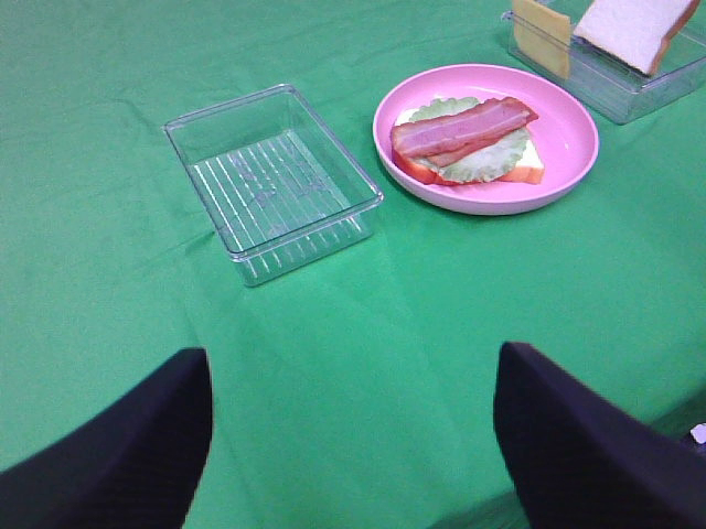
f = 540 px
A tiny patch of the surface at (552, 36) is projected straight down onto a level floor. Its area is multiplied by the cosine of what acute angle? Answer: 79 degrees
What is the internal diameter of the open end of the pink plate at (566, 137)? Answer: 20.0 centimeters
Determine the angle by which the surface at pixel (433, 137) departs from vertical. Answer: 78 degrees
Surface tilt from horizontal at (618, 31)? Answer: 63 degrees
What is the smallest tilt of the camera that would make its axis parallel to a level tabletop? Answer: 52 degrees
